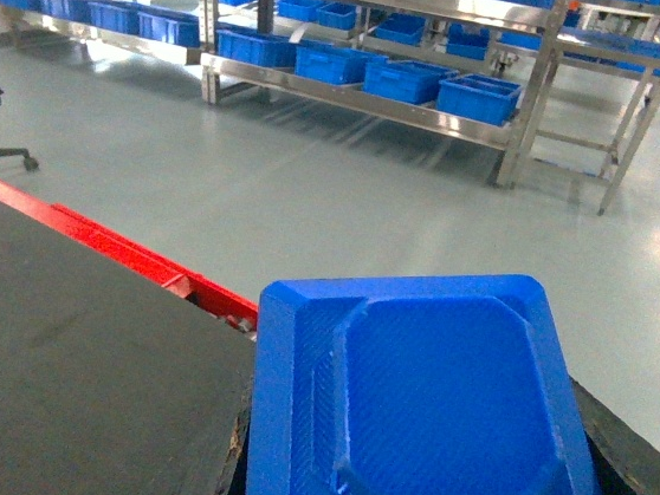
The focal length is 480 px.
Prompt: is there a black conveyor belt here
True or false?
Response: True

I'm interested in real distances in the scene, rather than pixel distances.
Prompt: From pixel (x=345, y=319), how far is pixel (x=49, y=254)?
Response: About 21.0 inches.

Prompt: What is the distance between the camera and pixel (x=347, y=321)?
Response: Depth: 2.6 inches.

